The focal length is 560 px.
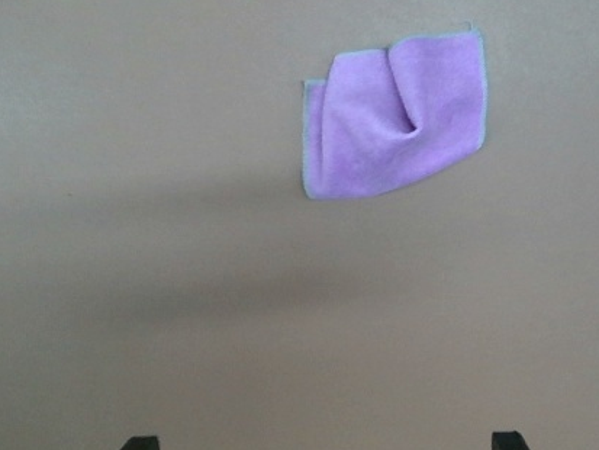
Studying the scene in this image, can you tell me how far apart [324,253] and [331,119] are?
136 mm

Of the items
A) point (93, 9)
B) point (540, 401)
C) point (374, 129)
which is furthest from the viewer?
point (540, 401)

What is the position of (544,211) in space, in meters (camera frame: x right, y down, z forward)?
(0.248, -0.014, 0.544)

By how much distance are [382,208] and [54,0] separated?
14.32 inches

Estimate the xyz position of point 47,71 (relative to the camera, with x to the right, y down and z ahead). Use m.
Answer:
(-0.238, -0.146, 0.568)

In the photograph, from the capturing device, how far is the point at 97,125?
0.574 m

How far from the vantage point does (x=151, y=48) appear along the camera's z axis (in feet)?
1.812

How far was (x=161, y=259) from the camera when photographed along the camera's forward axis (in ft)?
1.962

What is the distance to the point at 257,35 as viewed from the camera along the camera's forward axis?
539mm

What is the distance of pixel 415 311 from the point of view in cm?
58.2

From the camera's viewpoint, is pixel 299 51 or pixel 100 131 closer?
pixel 299 51

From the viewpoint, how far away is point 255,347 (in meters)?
0.610

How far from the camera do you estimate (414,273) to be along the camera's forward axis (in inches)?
22.56

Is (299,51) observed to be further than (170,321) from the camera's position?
No

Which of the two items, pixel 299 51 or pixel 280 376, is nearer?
pixel 299 51

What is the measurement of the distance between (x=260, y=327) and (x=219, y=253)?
0.090 meters

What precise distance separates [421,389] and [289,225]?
231 millimetres

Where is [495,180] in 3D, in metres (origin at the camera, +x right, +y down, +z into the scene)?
(0.196, -0.044, 0.543)

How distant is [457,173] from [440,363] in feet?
0.678

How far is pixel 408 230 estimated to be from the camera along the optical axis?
0.564m

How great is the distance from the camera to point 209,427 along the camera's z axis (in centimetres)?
63.8

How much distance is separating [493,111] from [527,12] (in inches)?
3.72

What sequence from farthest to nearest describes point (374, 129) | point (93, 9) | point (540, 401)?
1. point (540, 401)
2. point (93, 9)
3. point (374, 129)
